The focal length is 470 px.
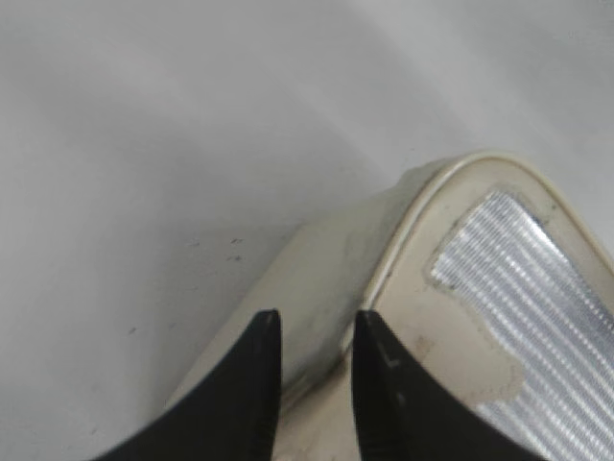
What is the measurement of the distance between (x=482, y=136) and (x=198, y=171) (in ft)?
0.665

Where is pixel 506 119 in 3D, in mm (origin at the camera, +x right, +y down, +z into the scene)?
(147, -70, 351)

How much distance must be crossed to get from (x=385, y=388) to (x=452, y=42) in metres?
0.324

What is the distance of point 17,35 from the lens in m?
0.263

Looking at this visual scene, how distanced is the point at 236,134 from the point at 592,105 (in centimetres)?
28.7

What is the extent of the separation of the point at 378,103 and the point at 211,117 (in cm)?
11.4

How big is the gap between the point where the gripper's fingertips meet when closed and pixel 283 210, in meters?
0.174

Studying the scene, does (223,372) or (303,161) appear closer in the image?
(223,372)

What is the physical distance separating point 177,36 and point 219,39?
0.082ft

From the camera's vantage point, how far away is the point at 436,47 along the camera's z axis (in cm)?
34.5

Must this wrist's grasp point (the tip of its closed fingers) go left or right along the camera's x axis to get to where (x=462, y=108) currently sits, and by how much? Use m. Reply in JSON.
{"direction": "right", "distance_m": 0.110}

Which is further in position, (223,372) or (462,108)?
(462,108)

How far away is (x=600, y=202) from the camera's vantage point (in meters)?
0.363

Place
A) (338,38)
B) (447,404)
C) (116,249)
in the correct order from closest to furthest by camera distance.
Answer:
(447,404), (116,249), (338,38)

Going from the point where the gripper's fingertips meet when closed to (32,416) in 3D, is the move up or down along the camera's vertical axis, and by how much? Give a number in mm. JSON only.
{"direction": "down", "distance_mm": 64}

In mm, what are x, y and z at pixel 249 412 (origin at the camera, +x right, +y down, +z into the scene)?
(-9, 32, 77)

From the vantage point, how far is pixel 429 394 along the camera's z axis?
0.262 ft

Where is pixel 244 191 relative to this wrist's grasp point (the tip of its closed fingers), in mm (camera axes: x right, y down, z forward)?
(-41, -49, 164)

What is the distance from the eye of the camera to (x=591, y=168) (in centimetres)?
36.7

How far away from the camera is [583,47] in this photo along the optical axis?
388 millimetres

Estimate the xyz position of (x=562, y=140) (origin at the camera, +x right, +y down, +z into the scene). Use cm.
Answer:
(19.5, -5.7, 36.3)

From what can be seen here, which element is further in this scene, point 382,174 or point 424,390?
point 382,174

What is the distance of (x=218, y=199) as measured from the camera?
0.277 meters

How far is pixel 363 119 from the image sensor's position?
1.044 ft

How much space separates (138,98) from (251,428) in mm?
241

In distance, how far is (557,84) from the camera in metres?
0.373

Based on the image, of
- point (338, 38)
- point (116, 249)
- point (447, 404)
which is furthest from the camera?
point (338, 38)
